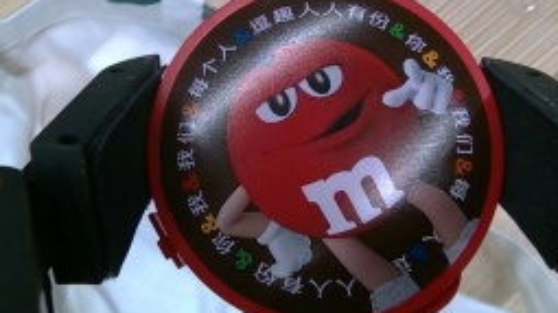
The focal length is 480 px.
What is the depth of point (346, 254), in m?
0.082
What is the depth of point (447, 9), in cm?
33.0
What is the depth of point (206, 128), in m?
0.087
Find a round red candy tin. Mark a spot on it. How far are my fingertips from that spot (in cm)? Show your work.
Where the fingertips would meet: pixel (331, 98), depth ≈ 11.2 cm
Round red candy tin: pixel (324, 130), depth ≈ 8.5 cm
Ahead = object depth - fingertip depth = 8.5 - 11.2 = -2.7 cm
Right of the fingertips ≈ -0.3 cm
Down from the fingertips ≈ 0.5 cm
Straight-line distance = √(ahead² + right² + down²) = √((-2.7)² + (-0.3)² + 0.5²) = 2.8 cm
